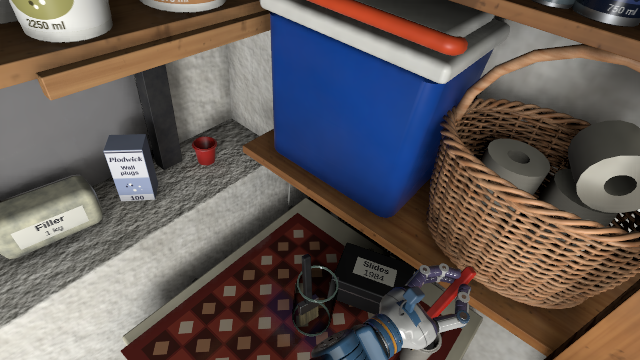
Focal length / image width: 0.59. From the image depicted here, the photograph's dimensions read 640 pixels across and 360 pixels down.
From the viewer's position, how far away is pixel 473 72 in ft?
2.32

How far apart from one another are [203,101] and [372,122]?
2.034 feet

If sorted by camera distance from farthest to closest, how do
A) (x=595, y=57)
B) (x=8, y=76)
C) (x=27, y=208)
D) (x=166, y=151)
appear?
(x=166, y=151) > (x=27, y=208) > (x=595, y=57) > (x=8, y=76)

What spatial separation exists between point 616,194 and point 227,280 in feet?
2.67

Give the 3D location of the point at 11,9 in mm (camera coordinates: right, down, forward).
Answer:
(-454, -251, 561)

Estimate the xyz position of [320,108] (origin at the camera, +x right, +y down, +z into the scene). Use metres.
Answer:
(0.001, -0.145, 0.773)

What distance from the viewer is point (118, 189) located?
0.91m

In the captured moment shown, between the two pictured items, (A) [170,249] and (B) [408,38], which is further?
(A) [170,249]

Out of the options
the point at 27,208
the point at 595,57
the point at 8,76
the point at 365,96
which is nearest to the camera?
the point at 8,76

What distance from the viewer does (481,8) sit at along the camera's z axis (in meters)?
0.55

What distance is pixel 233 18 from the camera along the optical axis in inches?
28.51

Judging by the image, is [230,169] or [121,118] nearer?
[121,118]

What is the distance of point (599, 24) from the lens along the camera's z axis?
48.7cm

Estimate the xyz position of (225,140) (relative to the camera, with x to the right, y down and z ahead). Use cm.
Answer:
(-28.8, -12.0, 116.1)

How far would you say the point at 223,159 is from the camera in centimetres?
109.6

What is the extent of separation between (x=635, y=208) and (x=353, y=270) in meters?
0.55

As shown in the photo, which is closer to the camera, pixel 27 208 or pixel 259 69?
pixel 27 208

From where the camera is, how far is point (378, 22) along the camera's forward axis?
1.906ft

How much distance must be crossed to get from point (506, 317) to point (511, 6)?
0.52 meters

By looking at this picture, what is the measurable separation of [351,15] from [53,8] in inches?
16.46

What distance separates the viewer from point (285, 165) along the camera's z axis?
925 mm

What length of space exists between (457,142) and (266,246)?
1.993 ft

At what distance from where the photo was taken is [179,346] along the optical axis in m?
0.82
